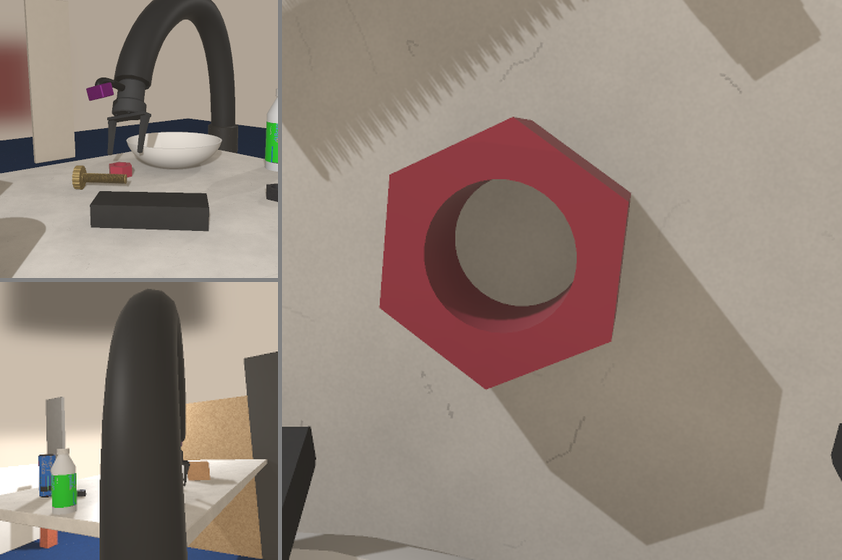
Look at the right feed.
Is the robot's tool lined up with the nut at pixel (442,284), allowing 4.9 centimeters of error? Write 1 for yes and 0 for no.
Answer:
1
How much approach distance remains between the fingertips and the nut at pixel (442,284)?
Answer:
about 29 millimeters
